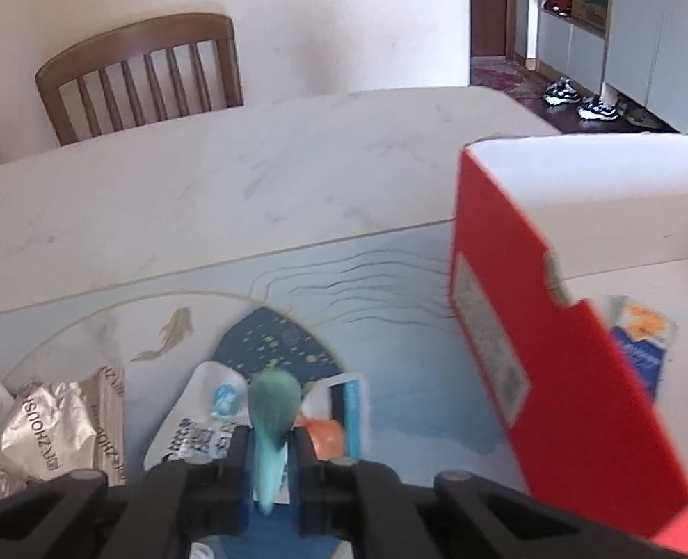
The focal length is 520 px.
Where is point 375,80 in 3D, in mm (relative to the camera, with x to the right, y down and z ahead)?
(89, -503, 1251)

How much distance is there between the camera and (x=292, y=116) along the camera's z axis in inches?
21.90

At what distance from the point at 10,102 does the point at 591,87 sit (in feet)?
8.37

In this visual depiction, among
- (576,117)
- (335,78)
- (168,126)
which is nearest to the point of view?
(168,126)

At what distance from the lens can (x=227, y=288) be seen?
1.142 feet

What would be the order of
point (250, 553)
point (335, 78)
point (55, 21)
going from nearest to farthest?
1. point (250, 553)
2. point (55, 21)
3. point (335, 78)

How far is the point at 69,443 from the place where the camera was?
0.22m

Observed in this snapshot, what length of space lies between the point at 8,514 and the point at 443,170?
43.9cm

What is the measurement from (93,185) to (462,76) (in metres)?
1.10

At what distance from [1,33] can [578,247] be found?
123.4 cm

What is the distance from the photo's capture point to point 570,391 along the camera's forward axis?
0.19 meters

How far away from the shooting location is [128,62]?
1.02 m

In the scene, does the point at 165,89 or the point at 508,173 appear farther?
the point at 165,89

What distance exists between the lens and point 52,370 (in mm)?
295

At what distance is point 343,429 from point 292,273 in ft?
0.47

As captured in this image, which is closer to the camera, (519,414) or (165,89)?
(519,414)

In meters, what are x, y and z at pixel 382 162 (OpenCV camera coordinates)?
(0.036, -0.107, 0.468)

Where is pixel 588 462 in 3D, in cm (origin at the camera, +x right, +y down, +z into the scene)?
(9.6, 6.7, 17.4)

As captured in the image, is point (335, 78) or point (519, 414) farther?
point (335, 78)

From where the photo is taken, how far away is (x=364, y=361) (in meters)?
0.30

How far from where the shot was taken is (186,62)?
106.8cm

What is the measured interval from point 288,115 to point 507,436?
0.43 meters

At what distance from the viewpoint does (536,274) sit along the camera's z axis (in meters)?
0.21
